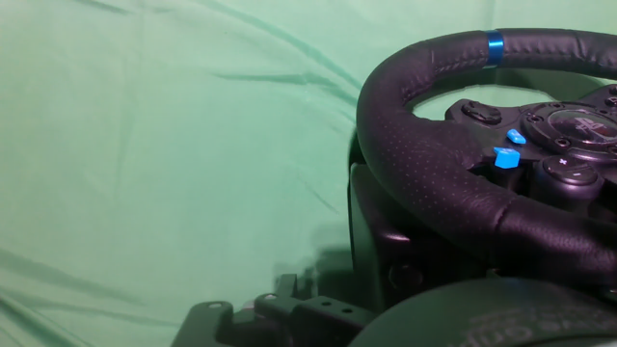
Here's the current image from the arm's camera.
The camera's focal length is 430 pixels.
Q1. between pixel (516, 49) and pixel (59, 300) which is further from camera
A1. Between pixel (516, 49) and pixel (59, 300), the object deeper in the scene is pixel (59, 300).

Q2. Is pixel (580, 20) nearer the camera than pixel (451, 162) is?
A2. Nope

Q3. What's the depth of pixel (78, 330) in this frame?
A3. From where the picture was taken, pixel (78, 330) is about 42.0 centimeters away.

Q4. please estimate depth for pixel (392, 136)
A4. Measured from the camera, pixel (392, 136) is 23.7 centimeters away.

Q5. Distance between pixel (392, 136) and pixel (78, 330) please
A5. From pixel (392, 136) to pixel (78, 330) it is 36.7 centimeters.

